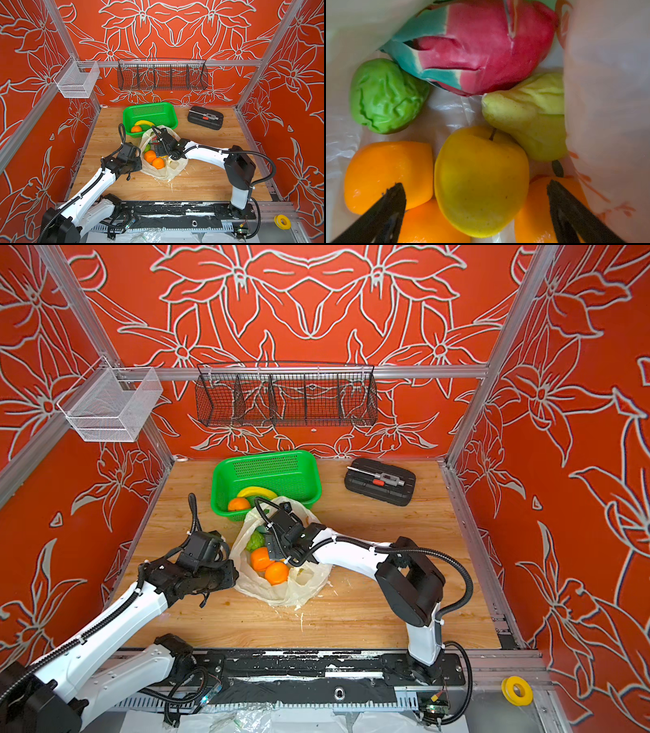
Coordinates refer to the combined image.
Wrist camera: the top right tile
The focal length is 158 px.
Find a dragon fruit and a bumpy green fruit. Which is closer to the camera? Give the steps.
Dragon fruit: at (477, 41), depth ≈ 11.0 cm
Bumpy green fruit: at (386, 96), depth ≈ 13.9 cm
Comparison: 11.0 < 13.9
Closer: dragon fruit
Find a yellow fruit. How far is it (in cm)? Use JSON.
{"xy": [481, 158], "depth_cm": 10.9}
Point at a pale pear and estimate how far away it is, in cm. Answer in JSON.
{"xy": [525, 114], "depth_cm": 11.1}
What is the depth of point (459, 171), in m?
0.108
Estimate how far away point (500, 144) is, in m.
0.118
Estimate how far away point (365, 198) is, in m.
0.122
